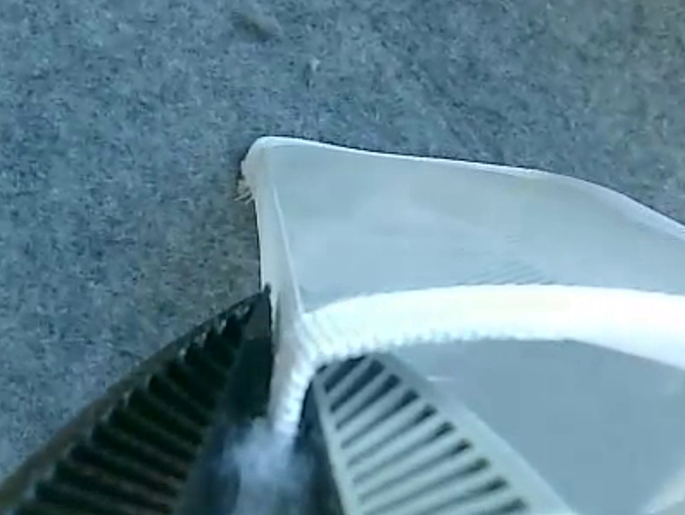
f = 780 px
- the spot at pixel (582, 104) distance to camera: 32.0 centimetres
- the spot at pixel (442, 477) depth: 9.4 centimetres
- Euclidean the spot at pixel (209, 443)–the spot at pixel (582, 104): 26.1 centimetres
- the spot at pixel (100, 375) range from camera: 29.1 centimetres
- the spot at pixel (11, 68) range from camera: 29.8 centimetres
